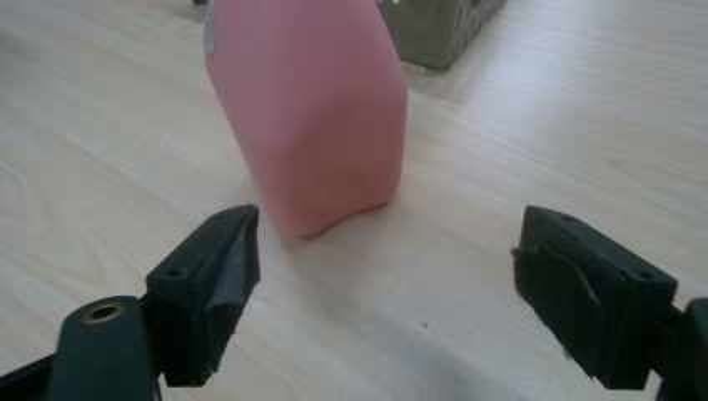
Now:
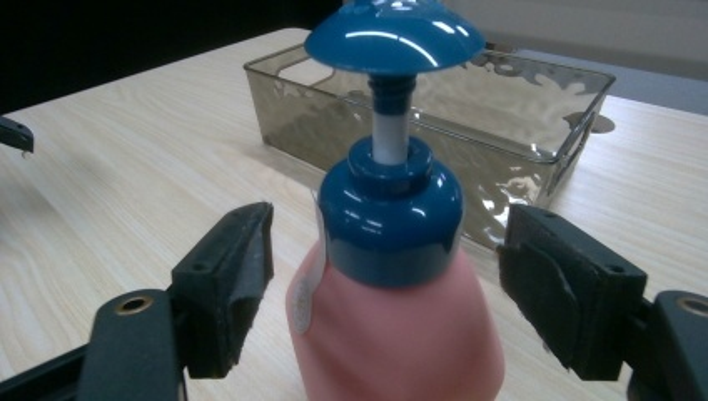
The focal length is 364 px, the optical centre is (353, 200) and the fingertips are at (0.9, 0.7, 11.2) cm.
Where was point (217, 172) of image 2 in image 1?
[145, 32]
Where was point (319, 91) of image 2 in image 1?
out of view
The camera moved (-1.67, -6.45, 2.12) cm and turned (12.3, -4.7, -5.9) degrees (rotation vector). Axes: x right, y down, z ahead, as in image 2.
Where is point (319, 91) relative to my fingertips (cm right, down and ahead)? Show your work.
Same point in image 1: out of view, so can't triangulate
Estimated depth ≈ 26.5 cm
Right of the camera = (x − centre x) × depth ÷ focal length = (319 − 353) × 26.5 ÷ 364 = -2.5 cm
Down from the camera = (y − centre y) × depth ÷ focal length = (91 − 200) × 26.5 ÷ 364 = -7.9 cm
From the fingertips = (right, down, depth) − fingertips = (-2.5, -7.9, 26.5) − (0.9, 0.7, 11.2) = (-3.4, -8.6, 15.3) cm
Between the fingers? no
